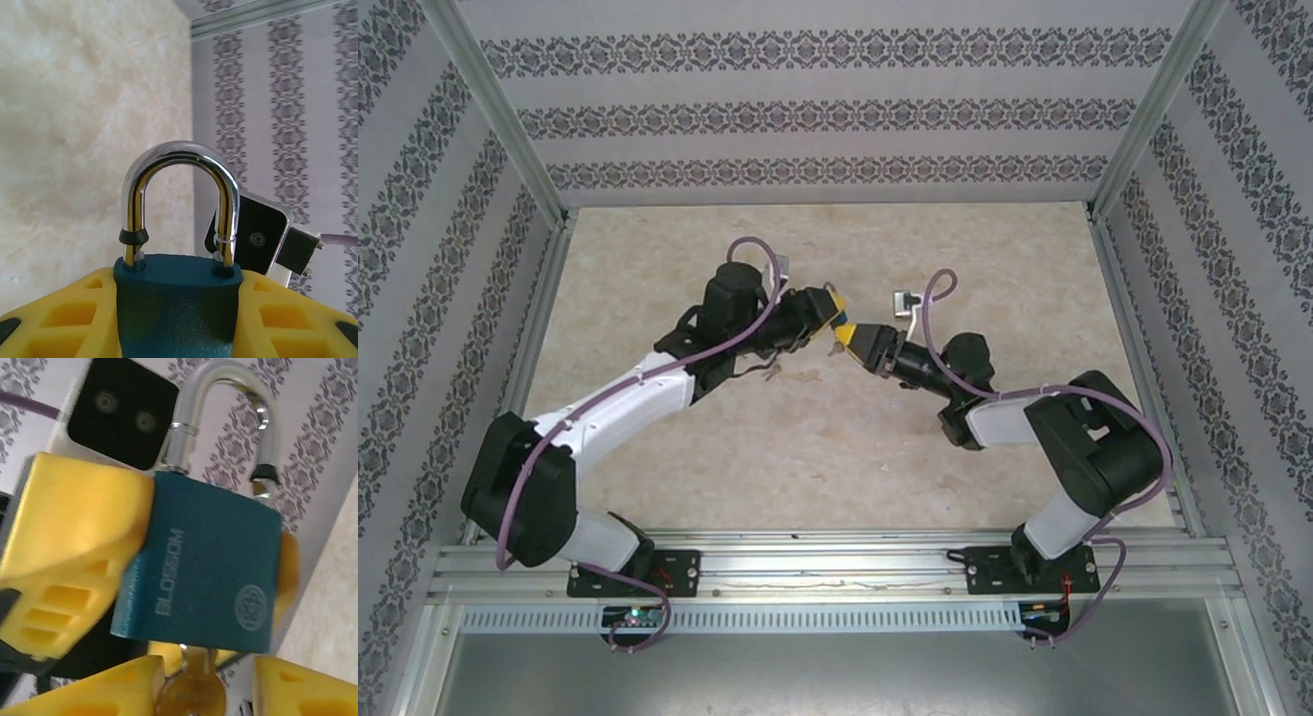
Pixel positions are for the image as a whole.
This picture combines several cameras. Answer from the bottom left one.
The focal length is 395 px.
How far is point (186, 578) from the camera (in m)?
0.080
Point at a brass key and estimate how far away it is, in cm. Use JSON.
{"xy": [185, 708], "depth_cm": 8.2}
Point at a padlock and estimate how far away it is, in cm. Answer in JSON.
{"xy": [203, 568], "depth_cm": 8.2}
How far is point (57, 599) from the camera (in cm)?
9.2
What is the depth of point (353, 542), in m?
0.559
